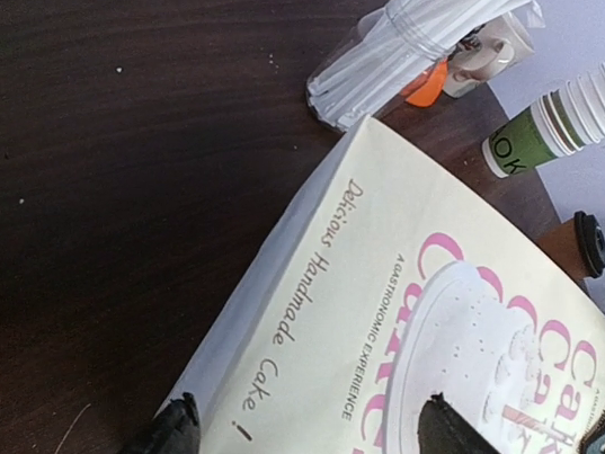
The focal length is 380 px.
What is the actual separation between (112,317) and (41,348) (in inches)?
1.84

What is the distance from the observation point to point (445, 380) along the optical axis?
16.1cm

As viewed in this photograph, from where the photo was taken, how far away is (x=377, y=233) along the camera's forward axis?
0.556ft

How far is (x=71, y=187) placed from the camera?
0.205 metres

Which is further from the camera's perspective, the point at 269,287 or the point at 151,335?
the point at 151,335

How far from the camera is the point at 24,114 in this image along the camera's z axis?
19.9 cm

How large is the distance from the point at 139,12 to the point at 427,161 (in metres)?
0.267

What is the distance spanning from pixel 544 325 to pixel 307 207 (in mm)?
167

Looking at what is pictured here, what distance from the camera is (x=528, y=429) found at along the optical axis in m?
0.171

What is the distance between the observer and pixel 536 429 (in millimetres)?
172

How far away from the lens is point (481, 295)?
0.186 metres

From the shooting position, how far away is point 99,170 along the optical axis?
0.217m

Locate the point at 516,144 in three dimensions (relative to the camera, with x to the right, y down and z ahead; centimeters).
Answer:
(28.0, -10.8, 43.5)

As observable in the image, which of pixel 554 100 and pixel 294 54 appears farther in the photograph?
pixel 554 100

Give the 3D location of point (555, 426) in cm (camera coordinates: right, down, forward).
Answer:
(15.6, 12.3, 17.5)

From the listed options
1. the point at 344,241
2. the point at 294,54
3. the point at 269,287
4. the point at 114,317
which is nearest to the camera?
the point at 269,287

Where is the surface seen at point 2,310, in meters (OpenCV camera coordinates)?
(-0.166, 0.046, 0.161)

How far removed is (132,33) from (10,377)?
264 mm

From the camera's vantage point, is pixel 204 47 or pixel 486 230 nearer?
pixel 486 230

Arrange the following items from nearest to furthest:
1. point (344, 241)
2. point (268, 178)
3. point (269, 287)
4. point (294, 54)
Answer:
point (269, 287)
point (344, 241)
point (268, 178)
point (294, 54)

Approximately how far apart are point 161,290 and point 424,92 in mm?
363

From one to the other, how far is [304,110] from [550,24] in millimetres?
553

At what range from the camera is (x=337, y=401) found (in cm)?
13.1
